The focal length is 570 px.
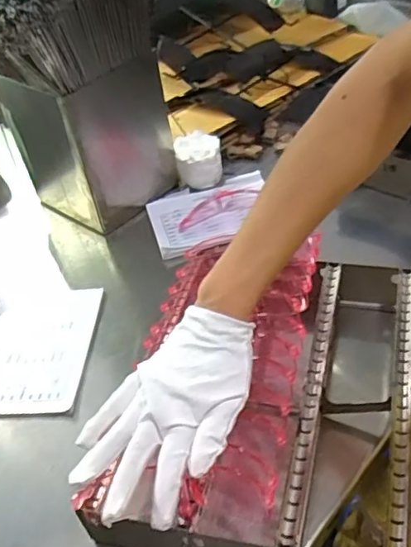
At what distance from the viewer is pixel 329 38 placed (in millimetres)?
1170

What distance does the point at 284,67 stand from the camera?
1.050 meters

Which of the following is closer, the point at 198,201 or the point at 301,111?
the point at 198,201

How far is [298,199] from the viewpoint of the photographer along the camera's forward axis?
426 mm

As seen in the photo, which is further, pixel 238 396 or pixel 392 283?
pixel 392 283

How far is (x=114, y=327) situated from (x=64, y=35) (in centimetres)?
31.9

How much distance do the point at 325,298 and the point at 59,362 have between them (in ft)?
0.966

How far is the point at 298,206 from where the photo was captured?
0.427 metres

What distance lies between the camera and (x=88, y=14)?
2.043 feet

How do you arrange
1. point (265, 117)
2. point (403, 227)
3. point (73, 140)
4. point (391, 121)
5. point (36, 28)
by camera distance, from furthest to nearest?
point (265, 117)
point (403, 227)
point (73, 140)
point (36, 28)
point (391, 121)

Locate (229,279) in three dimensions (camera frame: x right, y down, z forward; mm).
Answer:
(19, 5, 443)

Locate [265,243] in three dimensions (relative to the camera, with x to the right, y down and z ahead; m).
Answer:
(0.046, -0.023, 0.434)

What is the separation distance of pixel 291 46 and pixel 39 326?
2.586 ft

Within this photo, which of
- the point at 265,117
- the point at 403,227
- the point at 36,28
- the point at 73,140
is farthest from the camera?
the point at 265,117

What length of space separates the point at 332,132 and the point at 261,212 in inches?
3.08

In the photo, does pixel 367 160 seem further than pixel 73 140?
No

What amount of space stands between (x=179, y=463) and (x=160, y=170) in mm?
536

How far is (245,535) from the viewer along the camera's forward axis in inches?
18.39

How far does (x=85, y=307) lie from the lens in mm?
686

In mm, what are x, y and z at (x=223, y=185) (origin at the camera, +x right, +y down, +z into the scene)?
(27, -130, 842)

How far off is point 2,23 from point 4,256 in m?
0.338

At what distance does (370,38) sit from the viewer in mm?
1178

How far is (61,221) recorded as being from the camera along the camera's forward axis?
843 mm
